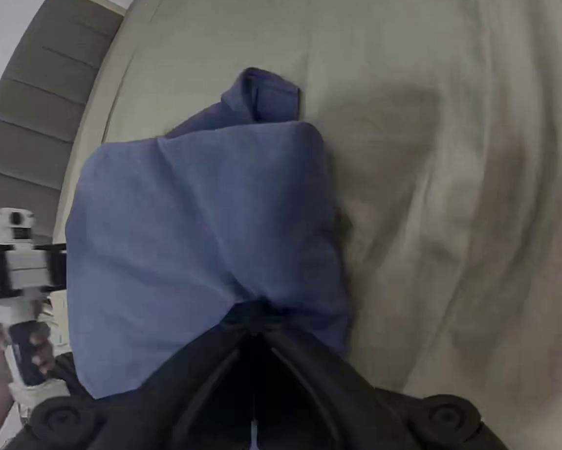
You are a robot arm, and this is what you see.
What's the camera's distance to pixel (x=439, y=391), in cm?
7.8 cm
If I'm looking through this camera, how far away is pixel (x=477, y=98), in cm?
7.4 cm
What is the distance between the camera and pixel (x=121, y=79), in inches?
15.3 in
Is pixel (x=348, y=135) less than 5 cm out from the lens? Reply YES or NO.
NO
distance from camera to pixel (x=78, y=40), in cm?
69.0 cm
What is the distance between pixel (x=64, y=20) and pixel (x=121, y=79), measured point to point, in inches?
30.6 in
